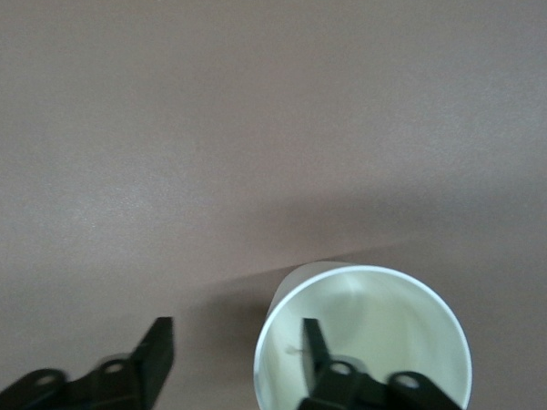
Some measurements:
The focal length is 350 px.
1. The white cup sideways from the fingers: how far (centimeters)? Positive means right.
7.7
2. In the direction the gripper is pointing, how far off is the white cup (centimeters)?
2.7
